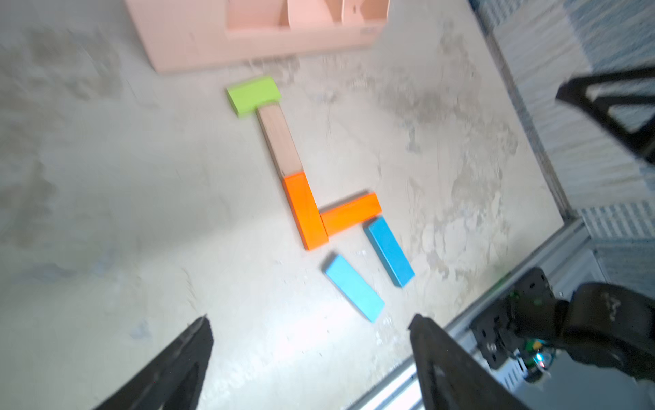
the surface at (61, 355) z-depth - 20 centimetres
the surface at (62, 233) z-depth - 21 centimetres
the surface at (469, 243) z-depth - 38 centimetres
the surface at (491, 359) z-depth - 34 centimetres
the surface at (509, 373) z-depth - 35 centimetres
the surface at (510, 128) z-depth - 48 centimetres
